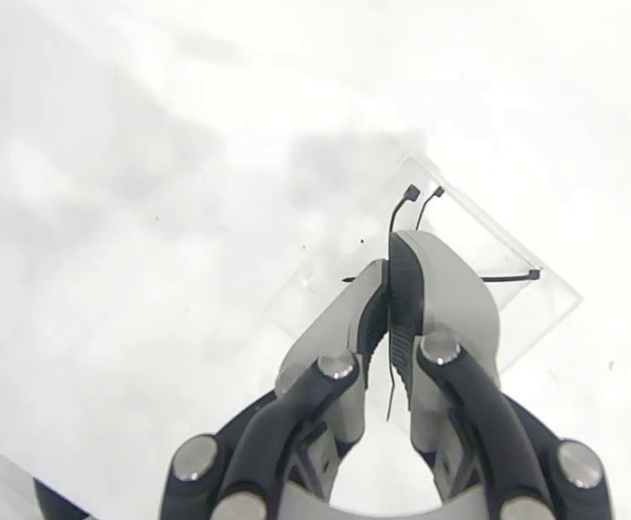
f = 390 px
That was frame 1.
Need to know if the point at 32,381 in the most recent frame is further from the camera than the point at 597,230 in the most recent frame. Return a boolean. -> True
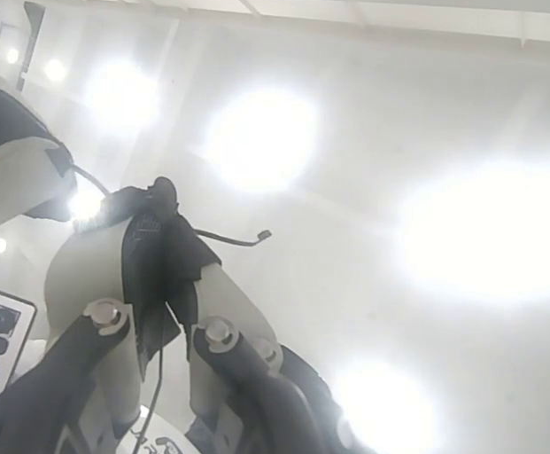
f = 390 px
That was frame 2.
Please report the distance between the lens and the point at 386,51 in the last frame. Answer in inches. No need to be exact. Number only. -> 112
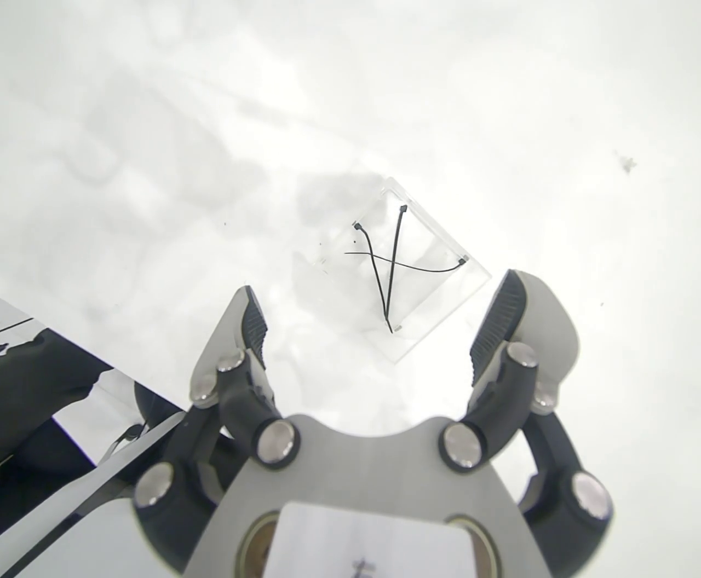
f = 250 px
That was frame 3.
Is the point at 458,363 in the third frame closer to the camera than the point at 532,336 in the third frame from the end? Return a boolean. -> False
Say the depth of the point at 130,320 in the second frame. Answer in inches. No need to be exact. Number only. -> 4
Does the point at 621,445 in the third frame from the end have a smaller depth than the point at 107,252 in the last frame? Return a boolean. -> True
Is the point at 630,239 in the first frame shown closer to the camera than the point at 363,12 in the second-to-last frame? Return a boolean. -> True
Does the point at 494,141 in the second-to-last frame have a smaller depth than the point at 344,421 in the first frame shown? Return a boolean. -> False
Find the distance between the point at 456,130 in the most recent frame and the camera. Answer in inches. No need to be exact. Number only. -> 7
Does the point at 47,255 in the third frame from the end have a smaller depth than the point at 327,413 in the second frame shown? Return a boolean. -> False
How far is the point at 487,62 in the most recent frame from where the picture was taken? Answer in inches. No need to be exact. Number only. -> 6
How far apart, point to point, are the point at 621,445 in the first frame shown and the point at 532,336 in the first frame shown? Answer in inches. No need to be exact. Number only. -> 3
